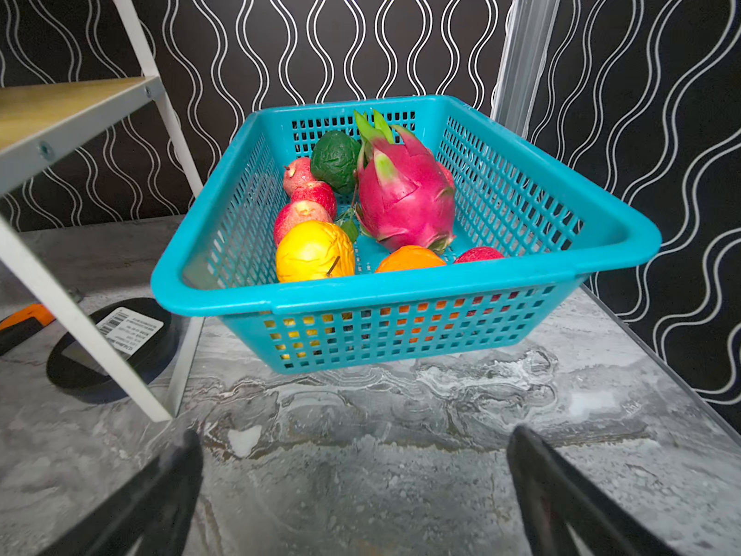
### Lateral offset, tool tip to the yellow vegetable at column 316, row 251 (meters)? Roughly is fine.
About 0.03 m left, I think.

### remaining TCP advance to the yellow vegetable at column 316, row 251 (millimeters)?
156 mm ahead.

